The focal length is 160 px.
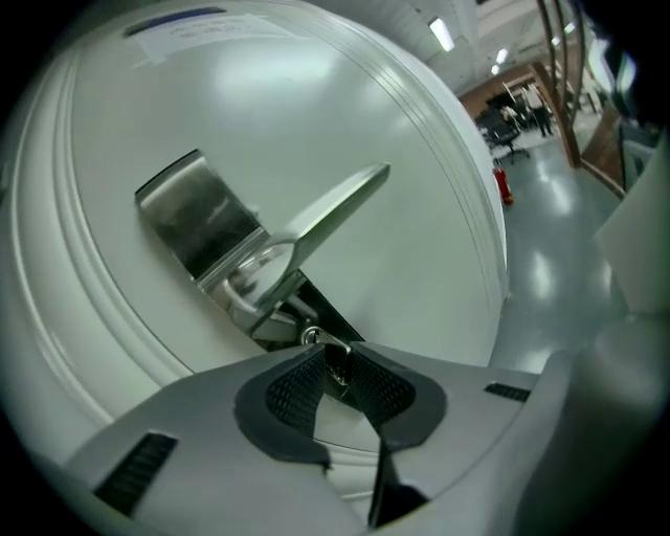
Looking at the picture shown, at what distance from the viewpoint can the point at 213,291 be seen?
0.308 feet

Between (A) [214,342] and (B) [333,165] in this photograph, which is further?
(B) [333,165]

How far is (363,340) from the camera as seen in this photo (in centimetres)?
16.4

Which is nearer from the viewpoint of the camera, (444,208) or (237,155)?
(237,155)

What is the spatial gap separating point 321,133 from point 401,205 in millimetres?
147

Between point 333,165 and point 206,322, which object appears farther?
point 333,165

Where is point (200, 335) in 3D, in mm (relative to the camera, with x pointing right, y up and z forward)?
(-102, -51, 93)

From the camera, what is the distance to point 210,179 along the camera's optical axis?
0.096 m

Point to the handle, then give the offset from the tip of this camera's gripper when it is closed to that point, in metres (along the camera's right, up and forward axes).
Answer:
[335,204], offset (-0.008, 0.088, -0.027)

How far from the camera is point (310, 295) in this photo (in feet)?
0.426

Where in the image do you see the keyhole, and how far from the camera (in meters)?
[311, 336], 0.129 meters

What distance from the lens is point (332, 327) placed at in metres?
0.138

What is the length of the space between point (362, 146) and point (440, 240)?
8.49 inches

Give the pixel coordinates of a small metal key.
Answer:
(339,356)

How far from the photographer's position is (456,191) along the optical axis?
35.1cm

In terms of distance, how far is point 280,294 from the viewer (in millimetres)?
110

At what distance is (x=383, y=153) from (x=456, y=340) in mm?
415

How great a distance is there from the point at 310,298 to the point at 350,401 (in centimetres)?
13.0

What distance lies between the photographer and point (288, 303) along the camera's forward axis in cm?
12.0

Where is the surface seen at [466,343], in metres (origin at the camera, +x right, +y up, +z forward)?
(0.353, -0.205, 0.329)
